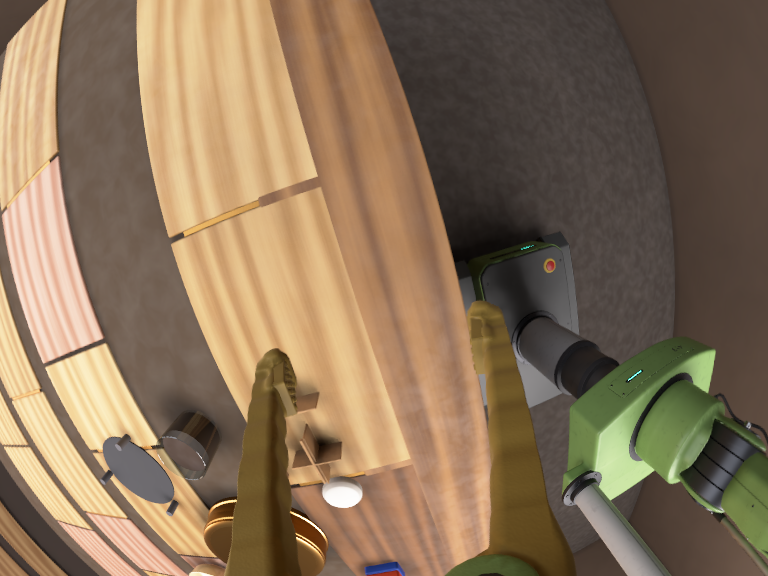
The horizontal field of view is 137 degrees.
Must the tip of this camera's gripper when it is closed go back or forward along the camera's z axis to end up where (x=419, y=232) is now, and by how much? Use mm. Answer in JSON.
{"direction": "forward", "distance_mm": 231}

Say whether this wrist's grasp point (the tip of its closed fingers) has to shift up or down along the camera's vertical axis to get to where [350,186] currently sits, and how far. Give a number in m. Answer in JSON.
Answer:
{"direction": "up", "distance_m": 0.157}

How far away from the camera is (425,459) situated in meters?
0.481

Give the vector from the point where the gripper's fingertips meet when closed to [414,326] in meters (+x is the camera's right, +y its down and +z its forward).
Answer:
(0.044, 0.020, 0.257)

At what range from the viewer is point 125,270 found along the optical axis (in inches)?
15.08

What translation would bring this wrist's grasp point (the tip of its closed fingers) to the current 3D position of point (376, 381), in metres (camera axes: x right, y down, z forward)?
(-0.008, 0.100, 0.270)

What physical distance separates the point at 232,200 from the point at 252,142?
7.9 centimetres

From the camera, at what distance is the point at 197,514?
488 mm

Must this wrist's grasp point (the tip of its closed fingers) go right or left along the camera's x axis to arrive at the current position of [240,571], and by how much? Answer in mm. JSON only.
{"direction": "left", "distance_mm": 27}

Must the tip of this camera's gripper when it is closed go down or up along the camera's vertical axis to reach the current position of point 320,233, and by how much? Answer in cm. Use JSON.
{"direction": "up", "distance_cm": 10.0}

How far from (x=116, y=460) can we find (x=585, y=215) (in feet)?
5.767

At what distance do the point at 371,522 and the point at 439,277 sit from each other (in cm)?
49.0

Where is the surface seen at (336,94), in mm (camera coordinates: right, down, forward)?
(-60, -246, 355)

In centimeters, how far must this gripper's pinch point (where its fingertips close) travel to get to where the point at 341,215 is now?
25.5

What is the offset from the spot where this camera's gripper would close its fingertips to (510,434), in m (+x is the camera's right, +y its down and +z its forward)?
(0.035, 0.006, -0.099)

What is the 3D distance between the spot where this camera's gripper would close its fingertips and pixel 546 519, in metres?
0.132

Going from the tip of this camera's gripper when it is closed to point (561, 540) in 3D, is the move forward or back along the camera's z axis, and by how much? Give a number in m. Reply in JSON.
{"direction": "back", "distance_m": 0.132}

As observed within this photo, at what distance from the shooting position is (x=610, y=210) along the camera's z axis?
1.183 m

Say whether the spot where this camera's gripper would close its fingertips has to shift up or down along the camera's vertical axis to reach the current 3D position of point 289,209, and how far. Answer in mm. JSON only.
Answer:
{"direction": "up", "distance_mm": 130}

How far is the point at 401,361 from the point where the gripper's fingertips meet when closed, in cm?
27.7
